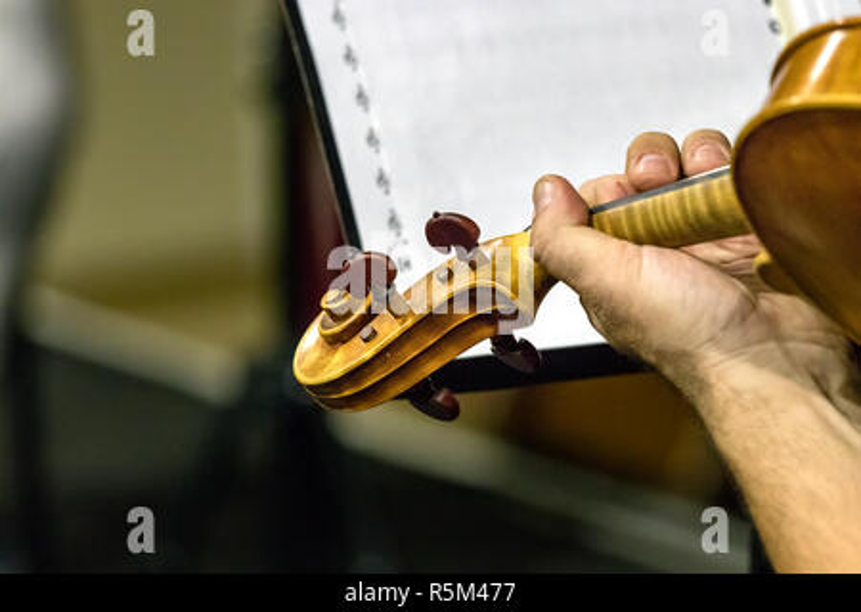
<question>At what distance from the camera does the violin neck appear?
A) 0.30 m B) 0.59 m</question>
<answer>B</answer>
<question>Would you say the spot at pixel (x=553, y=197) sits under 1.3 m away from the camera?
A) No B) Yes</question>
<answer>B</answer>
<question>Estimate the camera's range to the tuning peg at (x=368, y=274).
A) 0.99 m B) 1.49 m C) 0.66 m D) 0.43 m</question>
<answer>C</answer>
